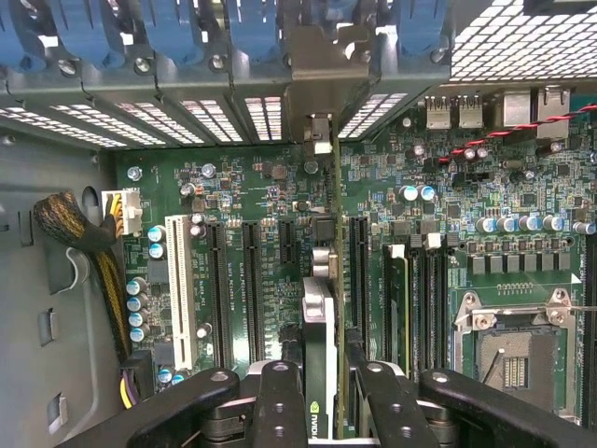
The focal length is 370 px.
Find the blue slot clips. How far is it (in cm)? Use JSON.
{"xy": [253, 28], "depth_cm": 8.8}
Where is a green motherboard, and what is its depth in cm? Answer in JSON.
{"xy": [260, 186], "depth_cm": 21.2}
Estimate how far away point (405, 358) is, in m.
0.21
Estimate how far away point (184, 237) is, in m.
0.20
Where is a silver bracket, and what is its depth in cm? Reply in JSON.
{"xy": [318, 65], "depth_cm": 10.0}
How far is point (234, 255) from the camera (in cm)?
21.4
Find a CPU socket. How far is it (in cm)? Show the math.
Position in the image: (513, 359)
Edges: (453, 354), (574, 354)
Size in the image = 574 − 453 = 121 px
Real size ≈ 7.6 cm
Depth = focal length × real size ÷ size in the image = 370 × 7.6 ÷ 121 = 23.2 cm
